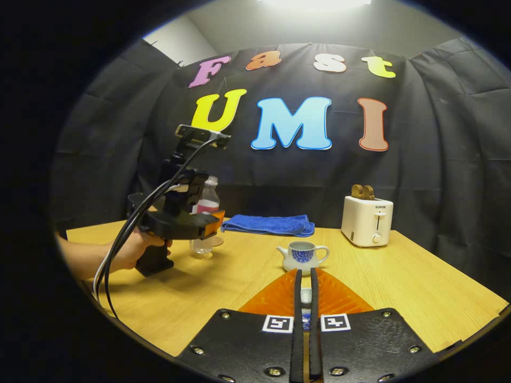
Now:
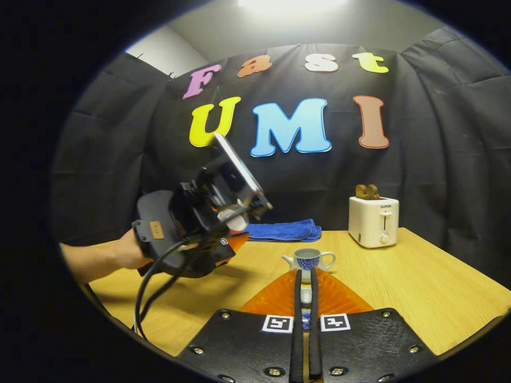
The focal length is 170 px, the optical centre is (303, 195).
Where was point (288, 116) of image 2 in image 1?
[292, 112]
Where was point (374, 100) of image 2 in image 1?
[378, 103]
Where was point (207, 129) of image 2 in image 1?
[210, 119]
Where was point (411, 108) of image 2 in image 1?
[414, 115]
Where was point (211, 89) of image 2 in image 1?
[218, 80]
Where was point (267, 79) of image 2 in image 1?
[274, 74]
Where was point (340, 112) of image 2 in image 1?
[343, 113]
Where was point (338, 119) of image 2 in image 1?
[341, 119]
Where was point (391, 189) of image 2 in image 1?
[387, 192]
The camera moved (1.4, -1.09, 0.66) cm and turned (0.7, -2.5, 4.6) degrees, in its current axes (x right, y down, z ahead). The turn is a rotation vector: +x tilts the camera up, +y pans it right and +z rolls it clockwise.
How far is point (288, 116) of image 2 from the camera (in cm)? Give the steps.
Match in image 1: (292, 112)
Lens distortion: too large to triangulate
Estimated depth: about 68.8 cm
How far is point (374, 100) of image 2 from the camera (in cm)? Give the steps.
Match in image 1: (378, 103)
Lens distortion: too large to triangulate
Estimated depth: about 65.3 cm
